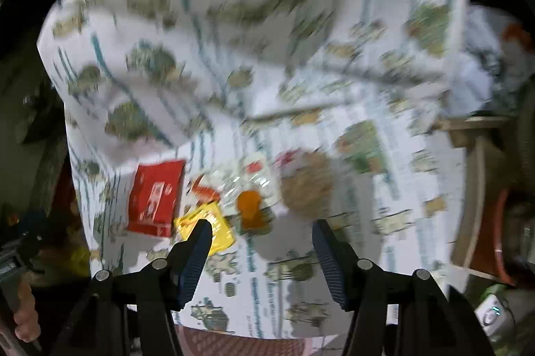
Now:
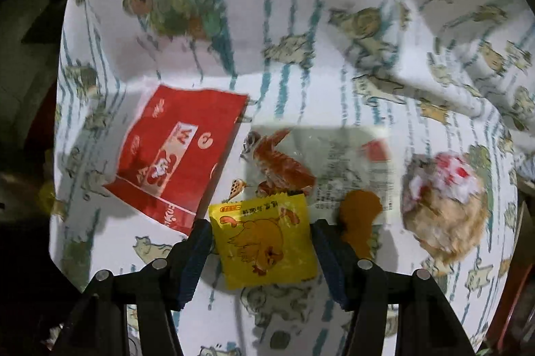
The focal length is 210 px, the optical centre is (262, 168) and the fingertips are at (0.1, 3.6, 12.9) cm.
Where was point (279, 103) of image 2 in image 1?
[201, 156]
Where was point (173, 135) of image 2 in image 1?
[153, 191]
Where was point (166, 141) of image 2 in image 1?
[150, 195]
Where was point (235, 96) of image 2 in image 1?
[177, 162]
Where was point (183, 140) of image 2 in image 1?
[158, 192]
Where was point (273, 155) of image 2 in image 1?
[199, 187]
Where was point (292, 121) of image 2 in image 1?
[208, 165]
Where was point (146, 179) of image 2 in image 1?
[144, 217]
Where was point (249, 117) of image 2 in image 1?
[187, 170]
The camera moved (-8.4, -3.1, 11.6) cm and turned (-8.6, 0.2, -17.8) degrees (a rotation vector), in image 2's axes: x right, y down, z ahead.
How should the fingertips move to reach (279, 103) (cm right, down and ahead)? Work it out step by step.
Match in image 1: (201, 156)
Lens distortion: small
Corrected for the turn = (201, 156) rotated by (8.6, -0.2, 17.8) degrees = (210, 105)
Parallax in x = 210 − 279 = -69 px
Pixels from centre = 210 − 262 = -52 px
Depth = (focal length × move right − pixels from centre × move ahead) / parallax = (210 × (-8.4) − (-52) × 11.6) / (-69) = (-1764 − (-603.2)) / (-69) = -1160.8 / (-69) = 16.8 cm
Right of the camera ≈ 1.4 cm
Down from the camera ≈ -5.5 cm
From the fingertips = (right, down, depth) − fingertips = (1.4, -5.5, 16.8) − (0.1, 3.6, 12.9) = (1.3, -9.1, 3.9) cm
Between the fingers? no
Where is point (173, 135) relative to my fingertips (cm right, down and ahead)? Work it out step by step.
Match in image 1: (153, 191)
Lens distortion: too large to triangulate
Depth by eye ≈ 15.1 cm
Right of the camera ≈ -6.9 cm
Down from the camera ≈ -2.6 cm
From the fingertips = (right, down, depth) − fingertips = (-6.9, -2.6, 15.1) − (0.1, 3.6, 12.9) = (-7.0, -6.2, 2.2) cm
Between the fingers? no
